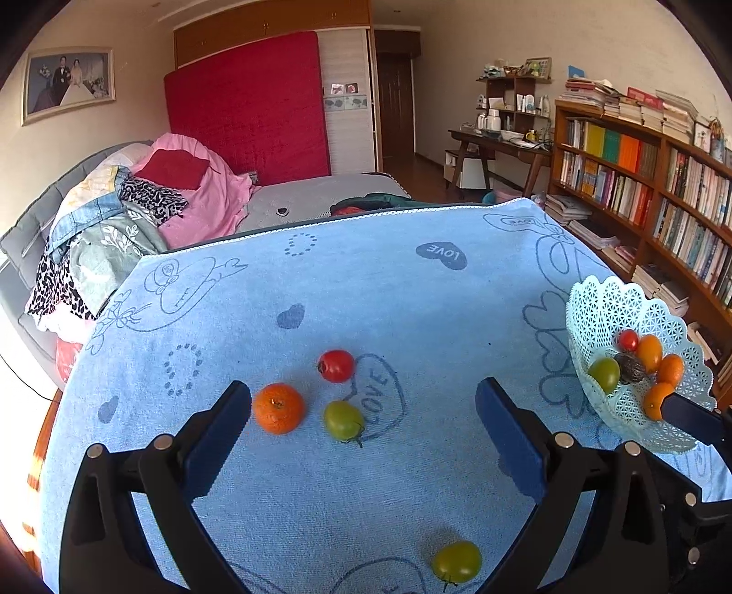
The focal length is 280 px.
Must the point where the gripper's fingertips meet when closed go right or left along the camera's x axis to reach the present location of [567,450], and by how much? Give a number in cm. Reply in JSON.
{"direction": "right", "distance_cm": 6.2}

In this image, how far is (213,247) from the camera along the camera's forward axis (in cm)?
43.2

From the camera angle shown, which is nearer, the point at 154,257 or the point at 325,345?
the point at 325,345

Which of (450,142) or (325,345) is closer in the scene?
(325,345)

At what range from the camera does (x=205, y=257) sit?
0.40m

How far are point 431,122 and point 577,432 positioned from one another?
475.5cm

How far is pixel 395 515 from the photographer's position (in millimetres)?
146

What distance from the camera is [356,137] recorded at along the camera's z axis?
291.2cm

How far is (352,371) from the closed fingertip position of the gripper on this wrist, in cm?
10.1

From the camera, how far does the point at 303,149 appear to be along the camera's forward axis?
2613mm

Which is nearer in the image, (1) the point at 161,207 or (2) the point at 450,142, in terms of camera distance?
(1) the point at 161,207

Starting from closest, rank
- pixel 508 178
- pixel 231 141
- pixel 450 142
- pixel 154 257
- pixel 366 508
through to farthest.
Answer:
pixel 366 508
pixel 154 257
pixel 508 178
pixel 231 141
pixel 450 142

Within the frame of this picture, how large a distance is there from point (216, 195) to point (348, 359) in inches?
62.40

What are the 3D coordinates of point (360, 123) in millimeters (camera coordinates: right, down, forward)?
(-34, -2096, 2835)

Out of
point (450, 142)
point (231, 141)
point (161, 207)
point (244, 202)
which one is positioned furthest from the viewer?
point (450, 142)

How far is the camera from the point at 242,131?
7.800 feet

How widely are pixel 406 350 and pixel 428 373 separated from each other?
3.2cm

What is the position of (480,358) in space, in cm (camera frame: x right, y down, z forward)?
(10.8, 5.2, 24.0)

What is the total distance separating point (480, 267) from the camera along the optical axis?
1.119 feet

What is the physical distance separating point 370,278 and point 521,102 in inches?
88.66

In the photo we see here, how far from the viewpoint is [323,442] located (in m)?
0.19

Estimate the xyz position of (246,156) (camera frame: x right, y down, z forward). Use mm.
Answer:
(-1243, -1549, 2526)

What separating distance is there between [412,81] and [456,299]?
18.472 feet

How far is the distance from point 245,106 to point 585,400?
328.2 cm

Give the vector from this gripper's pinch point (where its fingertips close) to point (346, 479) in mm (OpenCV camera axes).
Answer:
(-11, 89, 37)

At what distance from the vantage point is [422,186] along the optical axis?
10.066 ft

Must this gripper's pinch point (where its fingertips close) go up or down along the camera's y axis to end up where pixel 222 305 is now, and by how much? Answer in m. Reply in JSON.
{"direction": "up", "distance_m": 0.031}
